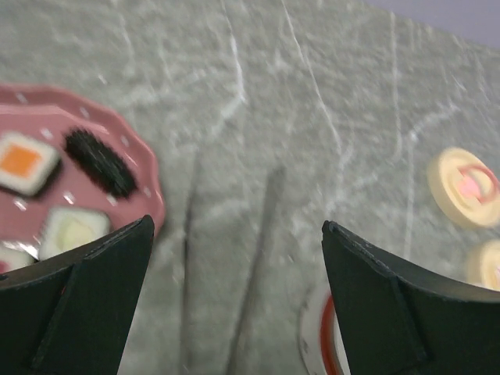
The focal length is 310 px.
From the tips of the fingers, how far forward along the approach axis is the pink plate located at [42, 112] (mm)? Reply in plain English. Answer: The axial distance from the jaws to the pink plate located at [42, 112] is 132 millimeters.
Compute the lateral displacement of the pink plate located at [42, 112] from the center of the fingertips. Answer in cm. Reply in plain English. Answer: To be in line with the pink plate located at [42, 112], the fingertips should slide 17.3 centimeters left.
